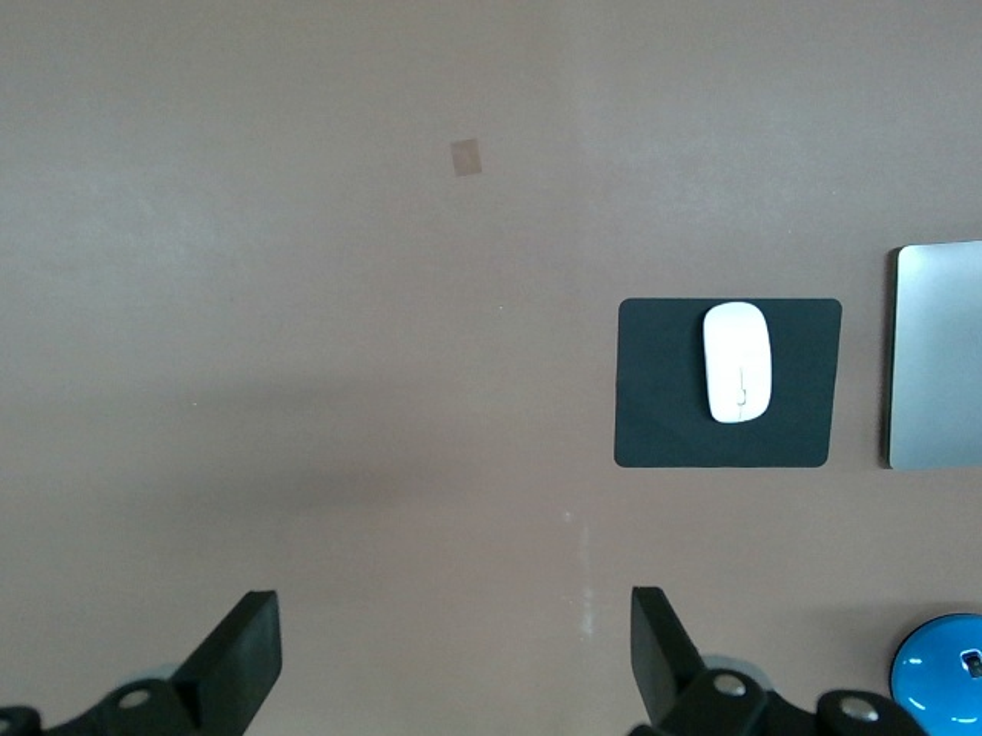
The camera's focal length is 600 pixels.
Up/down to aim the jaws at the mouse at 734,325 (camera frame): up
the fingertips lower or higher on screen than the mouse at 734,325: lower
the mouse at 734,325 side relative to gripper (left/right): right
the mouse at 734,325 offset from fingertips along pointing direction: 380 millimeters
